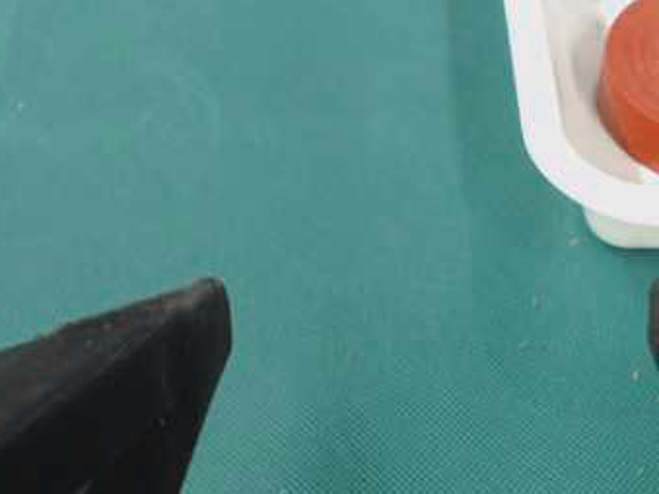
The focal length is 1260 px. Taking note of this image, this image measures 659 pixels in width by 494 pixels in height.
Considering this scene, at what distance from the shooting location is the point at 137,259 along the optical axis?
344mm

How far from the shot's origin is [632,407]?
0.310m

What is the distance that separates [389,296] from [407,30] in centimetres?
11.1

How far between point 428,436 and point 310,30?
157 millimetres

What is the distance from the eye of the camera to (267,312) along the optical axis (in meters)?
0.331

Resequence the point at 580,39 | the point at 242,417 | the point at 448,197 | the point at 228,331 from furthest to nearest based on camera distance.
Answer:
1. the point at 580,39
2. the point at 448,197
3. the point at 242,417
4. the point at 228,331

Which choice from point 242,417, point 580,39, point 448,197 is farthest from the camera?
point 580,39

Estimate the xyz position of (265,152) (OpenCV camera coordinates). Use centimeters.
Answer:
(-1.9, -2.7, 37.0)

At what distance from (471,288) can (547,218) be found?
0.113 feet

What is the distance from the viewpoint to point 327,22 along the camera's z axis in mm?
410

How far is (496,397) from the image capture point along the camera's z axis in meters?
0.312

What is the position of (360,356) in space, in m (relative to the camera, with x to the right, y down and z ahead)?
(0.008, 0.028, 0.321)

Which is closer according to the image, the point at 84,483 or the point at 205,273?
the point at 84,483

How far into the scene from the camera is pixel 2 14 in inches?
16.22

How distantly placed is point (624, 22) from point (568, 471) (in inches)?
5.84

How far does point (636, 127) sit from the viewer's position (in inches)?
14.15

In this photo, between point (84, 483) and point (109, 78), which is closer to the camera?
point (84, 483)

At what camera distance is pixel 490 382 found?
0.315 metres

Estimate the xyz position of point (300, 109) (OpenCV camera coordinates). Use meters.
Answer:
(-0.009, -0.041, 0.382)

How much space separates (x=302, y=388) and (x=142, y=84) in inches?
4.84

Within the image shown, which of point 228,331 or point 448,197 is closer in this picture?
point 228,331

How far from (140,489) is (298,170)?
0.782 feet

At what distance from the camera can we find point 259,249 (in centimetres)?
34.5
